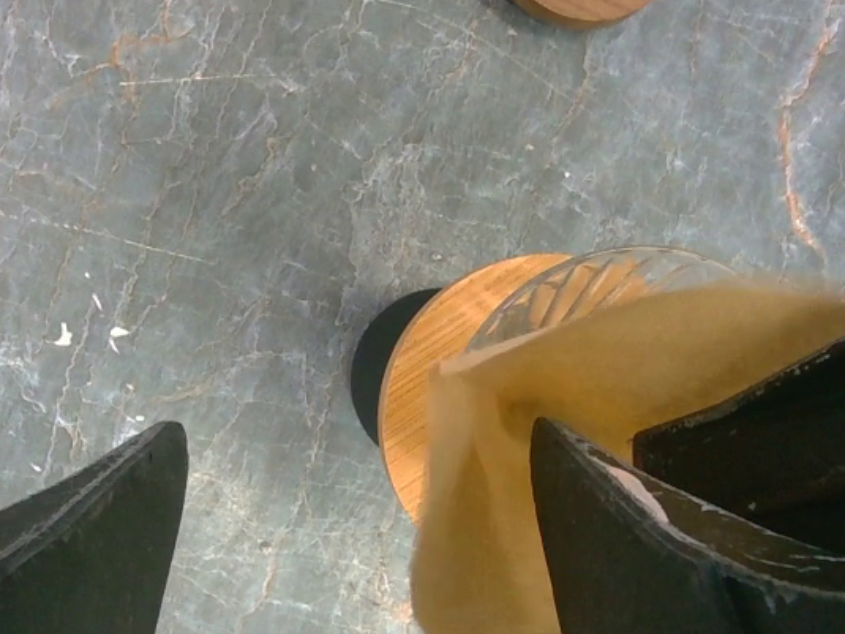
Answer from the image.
closer to TCP (the round wooden disc @ (578, 5)/the brown paper coffee filter) = brown paper coffee filter
